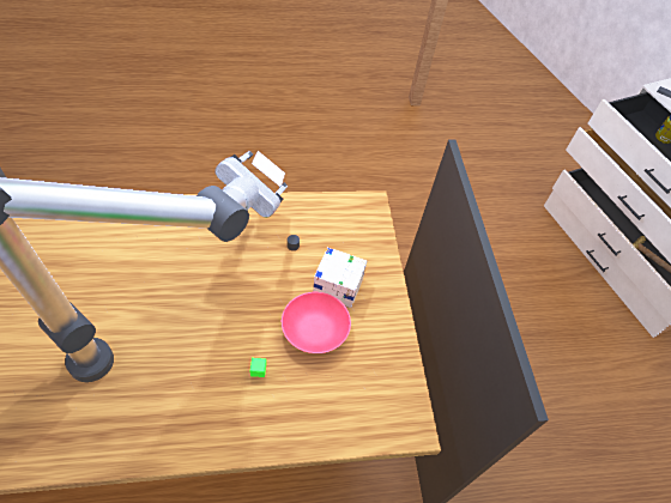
Input: Quick check: how far is the spot at 657,440 from the bowl at 315,322? Round it.
Output: 1.5 metres
Input: What is the distance between the camera and the box at 339,276? Round it.
Output: 1.2 metres
Input: farther from camera: the bowl at 315,322 than the spot at 657,440?
Output: nope
Input: Tell me if the spot at 200,217 is nearer to the camera than 2 metres.
Output: yep
